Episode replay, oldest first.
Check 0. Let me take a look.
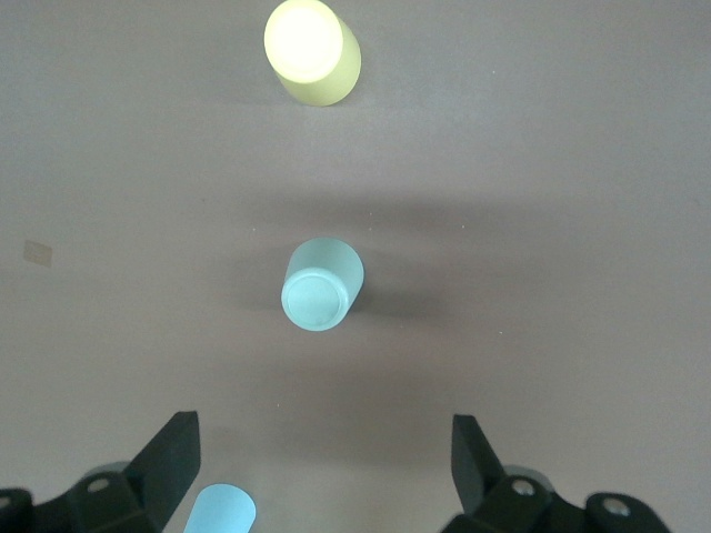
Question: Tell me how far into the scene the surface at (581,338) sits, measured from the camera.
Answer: approximately 17.3 inches

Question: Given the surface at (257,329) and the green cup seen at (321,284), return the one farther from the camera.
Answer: the surface at (257,329)

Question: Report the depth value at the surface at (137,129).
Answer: approximately 16.1 inches

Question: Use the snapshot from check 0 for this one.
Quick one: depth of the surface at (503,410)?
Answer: approximately 18.4 inches

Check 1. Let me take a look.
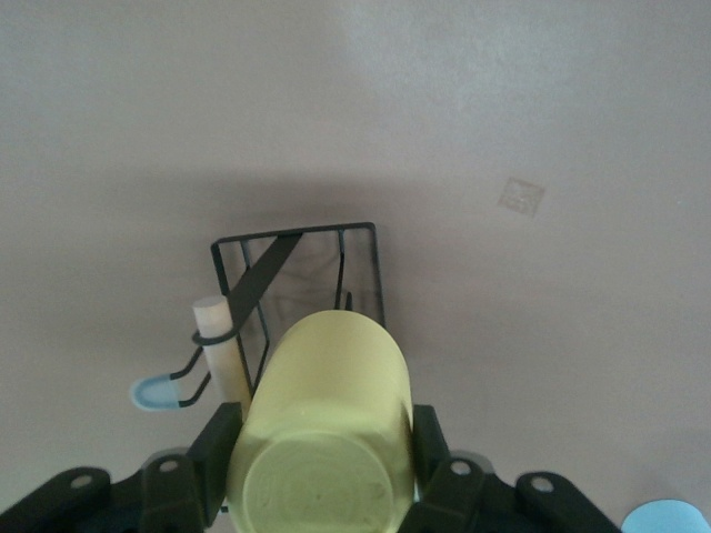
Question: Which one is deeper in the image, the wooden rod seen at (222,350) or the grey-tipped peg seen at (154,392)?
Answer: the grey-tipped peg

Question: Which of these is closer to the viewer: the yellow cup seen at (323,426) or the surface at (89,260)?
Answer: the yellow cup seen at (323,426)

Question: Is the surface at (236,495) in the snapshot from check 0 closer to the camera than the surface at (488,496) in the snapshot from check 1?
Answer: no

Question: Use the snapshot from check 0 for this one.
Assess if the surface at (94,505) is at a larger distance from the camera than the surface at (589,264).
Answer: no

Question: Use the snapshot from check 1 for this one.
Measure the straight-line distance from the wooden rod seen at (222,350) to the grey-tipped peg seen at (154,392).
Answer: approximately 2.6 inches

